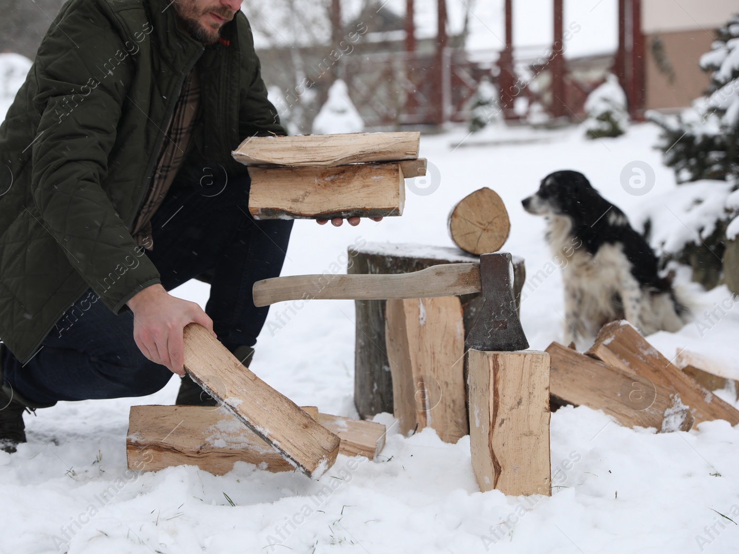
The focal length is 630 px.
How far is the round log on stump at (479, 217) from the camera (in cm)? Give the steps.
Edge pixels: (479, 189), (478, 255)
Physical size ≈ 24.6 cm
Apparent size = √((479 - 478)² + (255 - 189)²) = 66 px
Depth = focal length × physical size / apparent size = 630 × 24.6 / 66 = 234.8 cm
